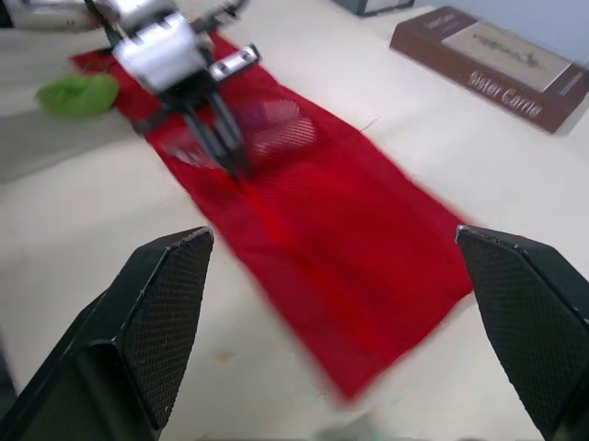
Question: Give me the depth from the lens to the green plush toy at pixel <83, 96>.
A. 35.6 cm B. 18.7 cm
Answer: A

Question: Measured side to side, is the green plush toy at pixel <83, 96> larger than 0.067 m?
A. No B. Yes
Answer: A

